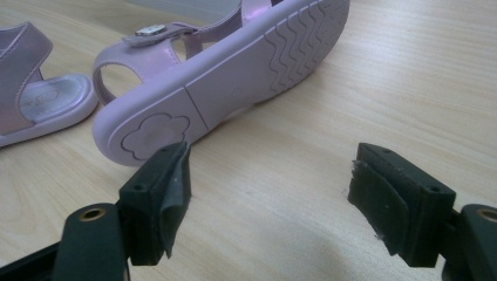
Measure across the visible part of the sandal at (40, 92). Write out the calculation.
True size ≈ 7.1 cm
Opposite edges: (22, 25), (51, 131)
Size in pixels = √((51 - 22)² + (131 - 25)²) = 110 px
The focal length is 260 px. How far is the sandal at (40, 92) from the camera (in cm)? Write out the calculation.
Distance = focal length × true size / size in pixels = 260 × 7.1 / 110 = 16.8 cm
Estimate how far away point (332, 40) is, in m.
0.181
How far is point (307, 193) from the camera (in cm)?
14.2
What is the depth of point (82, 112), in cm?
18.8
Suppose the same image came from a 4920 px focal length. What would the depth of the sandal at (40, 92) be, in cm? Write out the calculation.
Distance = focal length × true size / size in pixels = 4920 × 7.1 / 110 = 317.6 cm
